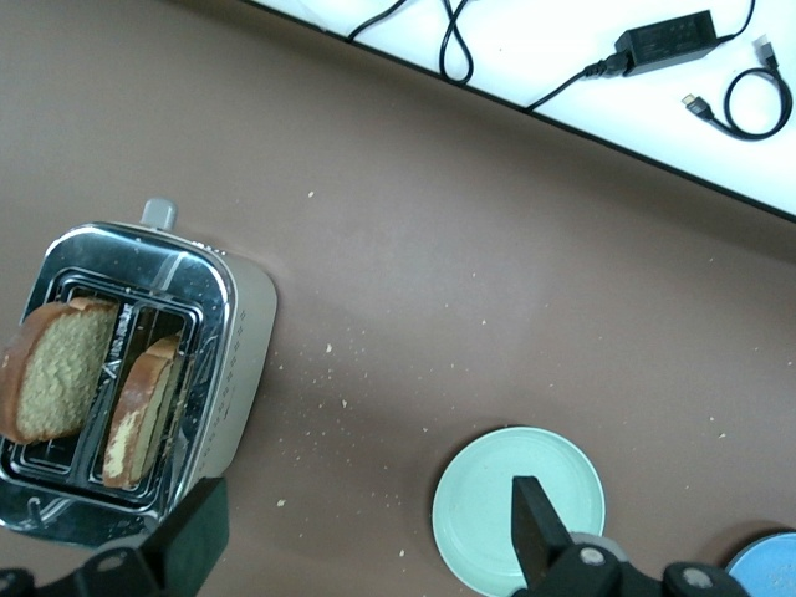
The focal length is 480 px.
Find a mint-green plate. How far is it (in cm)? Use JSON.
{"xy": [470, 513], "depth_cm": 55.7}
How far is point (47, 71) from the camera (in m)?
0.535
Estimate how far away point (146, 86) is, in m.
0.541
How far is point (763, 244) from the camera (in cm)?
58.5
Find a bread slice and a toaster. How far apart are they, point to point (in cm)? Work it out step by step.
Bread slice: at (54, 360), depth ~ 33.9 cm
Toaster: at (172, 285), depth ~ 36.4 cm
Offset across the image ~ 9.1 cm
Depth offset = 36.4 - 33.9 = 2.5 cm
Distance = sqrt(offset across the image**2 + depth offset**2) = sqrt(9.1**2 + 2.5**2) = 9.4 cm
